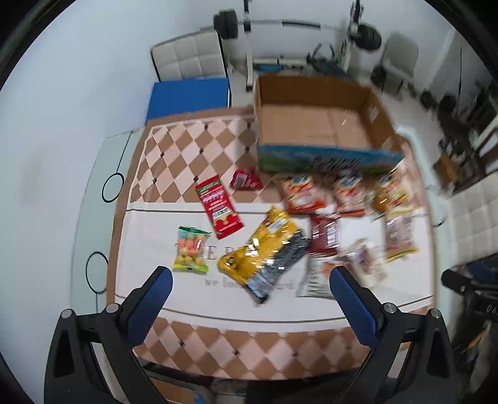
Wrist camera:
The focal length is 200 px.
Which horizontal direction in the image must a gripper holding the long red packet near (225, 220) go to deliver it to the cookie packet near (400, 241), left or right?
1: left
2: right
2
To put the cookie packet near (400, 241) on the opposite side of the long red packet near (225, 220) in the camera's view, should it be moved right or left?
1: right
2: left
2
